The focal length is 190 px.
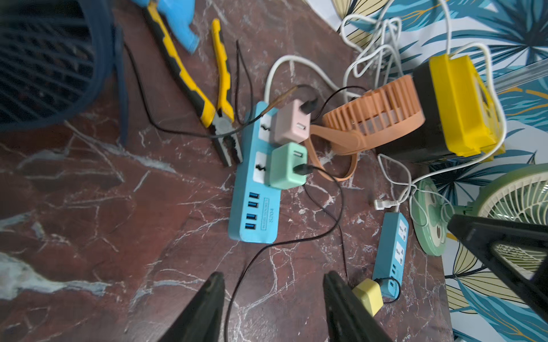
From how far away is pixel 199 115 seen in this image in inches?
8.57

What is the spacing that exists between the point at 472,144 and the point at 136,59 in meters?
0.54

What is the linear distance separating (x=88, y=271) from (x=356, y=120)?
0.32 m

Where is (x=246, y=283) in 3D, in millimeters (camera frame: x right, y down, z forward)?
(-31, 124, 224)

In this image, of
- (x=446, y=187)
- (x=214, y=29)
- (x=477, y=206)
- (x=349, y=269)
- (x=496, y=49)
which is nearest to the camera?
(x=214, y=29)

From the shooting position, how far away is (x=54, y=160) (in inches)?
5.88

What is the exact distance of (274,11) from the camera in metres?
0.33

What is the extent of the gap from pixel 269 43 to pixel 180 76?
0.574 feet

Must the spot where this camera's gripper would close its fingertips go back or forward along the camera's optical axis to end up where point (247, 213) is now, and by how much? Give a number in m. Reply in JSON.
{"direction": "forward", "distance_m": 0.111}

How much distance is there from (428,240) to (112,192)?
26.57 inches

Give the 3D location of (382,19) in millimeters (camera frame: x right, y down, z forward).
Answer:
(257, -333, 452)

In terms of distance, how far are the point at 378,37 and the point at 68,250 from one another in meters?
0.62

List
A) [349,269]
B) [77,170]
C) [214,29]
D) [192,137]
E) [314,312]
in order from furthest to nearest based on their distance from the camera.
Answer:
[349,269] > [314,312] > [214,29] > [192,137] > [77,170]

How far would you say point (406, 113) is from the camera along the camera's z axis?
0.796ft

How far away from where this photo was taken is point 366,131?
25.4cm

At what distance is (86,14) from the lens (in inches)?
3.63

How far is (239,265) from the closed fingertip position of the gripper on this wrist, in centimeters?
14.3

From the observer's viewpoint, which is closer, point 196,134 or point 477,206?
point 196,134

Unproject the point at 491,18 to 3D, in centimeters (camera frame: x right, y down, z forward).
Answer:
(51.1, -33.3, 44.9)

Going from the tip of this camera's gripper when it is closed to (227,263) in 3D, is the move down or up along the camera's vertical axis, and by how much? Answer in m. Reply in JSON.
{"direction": "down", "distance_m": 0.048}

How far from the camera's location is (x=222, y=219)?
220 millimetres

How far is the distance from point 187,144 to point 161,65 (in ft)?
0.28

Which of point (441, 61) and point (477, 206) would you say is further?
point (477, 206)

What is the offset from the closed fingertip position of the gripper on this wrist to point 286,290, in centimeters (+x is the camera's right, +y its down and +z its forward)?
(1.8, 9.9, 15.9)

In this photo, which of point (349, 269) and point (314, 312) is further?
point (349, 269)

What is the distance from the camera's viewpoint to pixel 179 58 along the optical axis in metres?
0.21

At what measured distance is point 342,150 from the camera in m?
0.29
